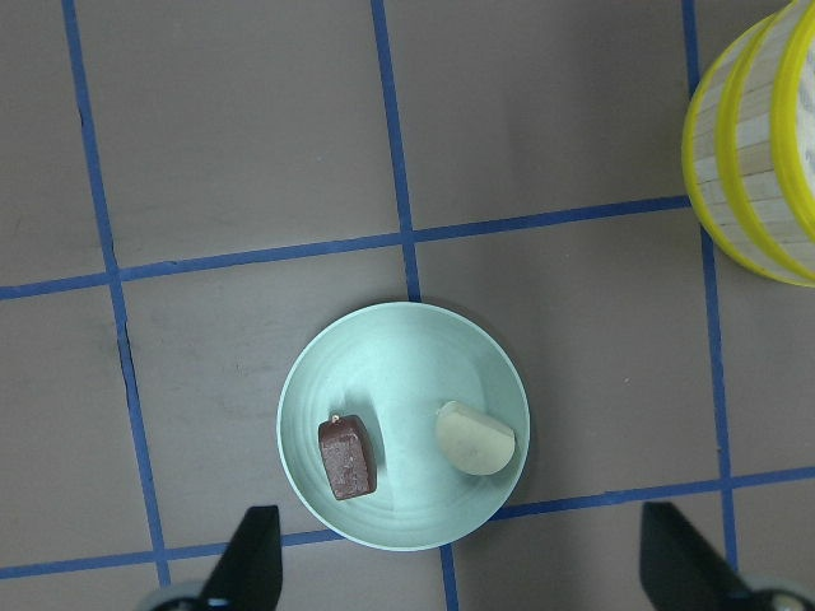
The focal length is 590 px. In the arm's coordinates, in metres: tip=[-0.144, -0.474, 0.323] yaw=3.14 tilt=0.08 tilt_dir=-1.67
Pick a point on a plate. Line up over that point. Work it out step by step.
Plate: pixel (394, 355)
Going straight down, the gripper lands at: (426, 366)
Offset right in the image ~ -0.027 m
Offset up in the image ~ 0.009 m
Image right, in the arm's axes = (cos(yaw), sin(yaw)) = (cos(3.14), sin(3.14)) = (-1.000, 0.002)
Image up, in the arm's axes = (-sin(yaw), cos(yaw)) = (-0.002, -1.000)
Move = offset right * image right + offset up * image up = -0.027 * (-1.000, 0.002) + 0.009 * (-0.002, -1.000) = (0.027, -0.009) m
Target = tip + move = (-0.144, -0.474) + (0.027, -0.009) = (-0.117, -0.483) m
Length of the move = sqrt(0.027**2 + (-0.009)**2) = 0.028 m
Lined up to begin with (within 0.02 m)? 0.028 >= 0.02, so no
